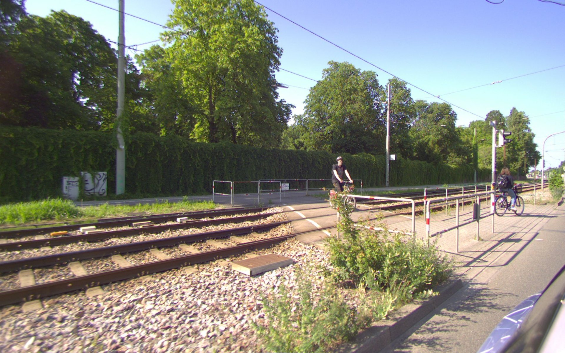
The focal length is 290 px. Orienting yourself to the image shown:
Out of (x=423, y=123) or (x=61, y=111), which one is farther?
(x=423, y=123)

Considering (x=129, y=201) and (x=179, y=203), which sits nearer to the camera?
(x=179, y=203)

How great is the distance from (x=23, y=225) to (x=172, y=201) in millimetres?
4965

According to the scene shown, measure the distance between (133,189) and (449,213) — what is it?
44.7 feet

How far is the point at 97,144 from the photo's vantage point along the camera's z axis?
1311 cm

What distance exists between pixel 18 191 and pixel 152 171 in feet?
16.7

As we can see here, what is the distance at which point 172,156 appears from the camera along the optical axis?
15375mm

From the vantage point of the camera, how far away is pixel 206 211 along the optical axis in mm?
11013

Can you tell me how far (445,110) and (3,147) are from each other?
2197 inches

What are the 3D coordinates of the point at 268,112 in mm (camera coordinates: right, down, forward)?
(-681, -3936, 19816)

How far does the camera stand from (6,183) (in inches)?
436

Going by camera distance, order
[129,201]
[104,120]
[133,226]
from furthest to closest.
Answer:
[104,120] > [129,201] > [133,226]

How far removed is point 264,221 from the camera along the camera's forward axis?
360 inches

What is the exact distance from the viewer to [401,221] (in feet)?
28.8

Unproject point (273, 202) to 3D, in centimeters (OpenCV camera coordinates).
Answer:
(-23, 135, 1383)

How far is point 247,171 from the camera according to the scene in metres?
18.7

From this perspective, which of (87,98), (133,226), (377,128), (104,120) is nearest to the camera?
(133,226)

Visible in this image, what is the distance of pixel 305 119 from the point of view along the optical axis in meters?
42.7

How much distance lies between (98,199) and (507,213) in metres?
16.6

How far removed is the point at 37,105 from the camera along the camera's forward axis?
43.2 feet

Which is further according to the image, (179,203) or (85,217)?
(179,203)

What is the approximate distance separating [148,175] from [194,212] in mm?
5396

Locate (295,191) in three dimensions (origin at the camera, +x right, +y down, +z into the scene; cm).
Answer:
(116, 124, 2095)
